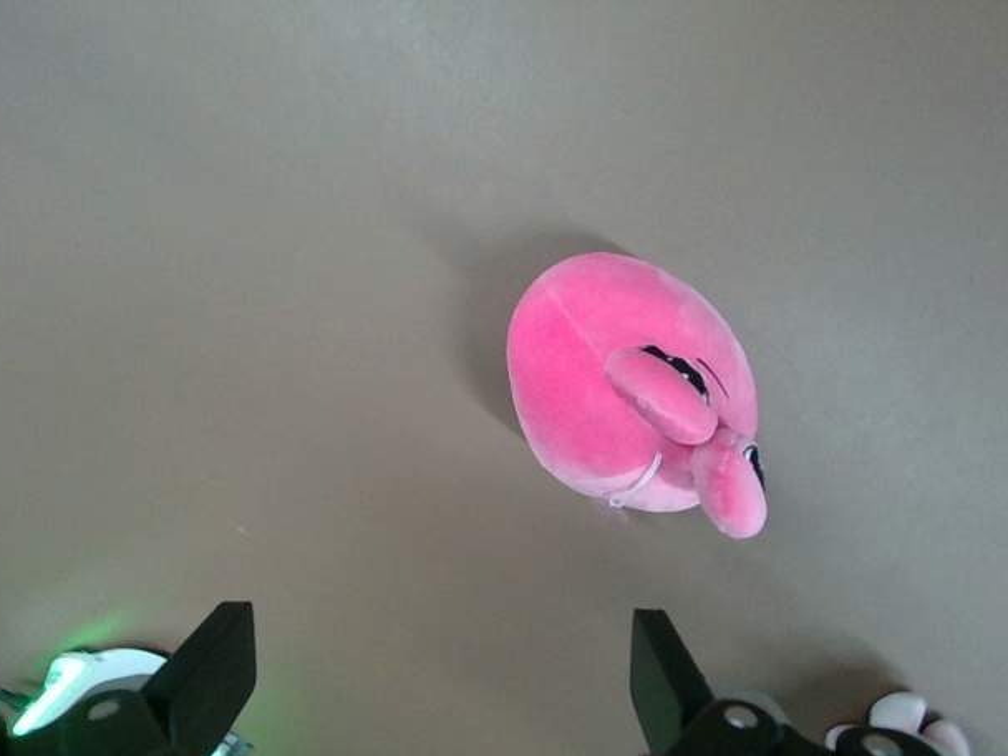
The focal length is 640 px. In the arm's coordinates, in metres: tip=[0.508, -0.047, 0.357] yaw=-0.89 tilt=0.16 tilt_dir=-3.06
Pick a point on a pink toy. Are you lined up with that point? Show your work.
Pink toy: at (629, 372)
Where the gripper would land: (510, 386)
Gap right in the picture ≈ 0.069 m
Gap up in the picture ≈ 0.041 m
Picture right, in the arm's axes = (cos(yaw), sin(yaw)) = (cos(-0.89), sin(-0.89)) = (0.629, -0.777)
Picture up, in the arm's axes = (-sin(yaw), cos(yaw)) = (0.777, 0.629)
Move = gap right × picture right + gap up × picture up = 0.069 × (0.629, -0.777) + 0.041 × (0.777, 0.629) = (0.075, -0.028) m
Goal = tip + move = (0.508, -0.047) + (0.075, -0.028) = (0.583, -0.075) m
Distance to move = √(0.075² + (-0.028)²) = 0.080 m
Lined up (within 0.02 m)? 0.080 ≥ 0.02, so no
